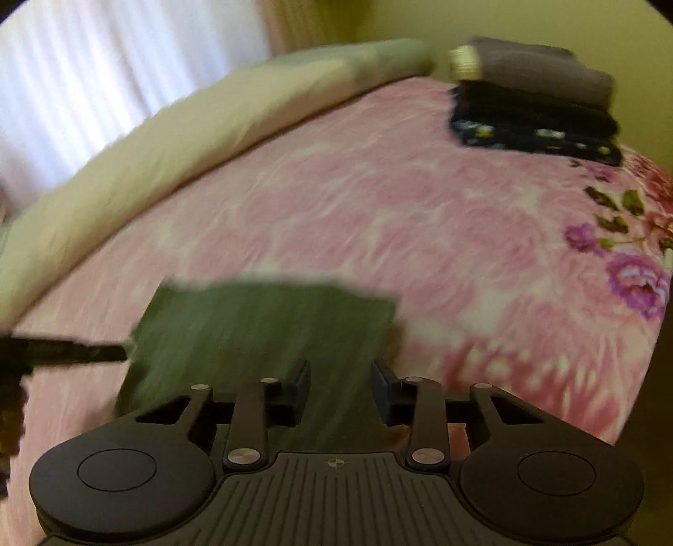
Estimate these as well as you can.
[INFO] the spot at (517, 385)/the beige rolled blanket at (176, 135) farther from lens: beige rolled blanket at (176, 135)
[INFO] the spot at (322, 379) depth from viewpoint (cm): 22
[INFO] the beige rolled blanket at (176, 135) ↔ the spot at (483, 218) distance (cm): 65
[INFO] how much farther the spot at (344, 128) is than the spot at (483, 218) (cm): 27
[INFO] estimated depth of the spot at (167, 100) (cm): 129
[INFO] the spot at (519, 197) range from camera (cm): 34
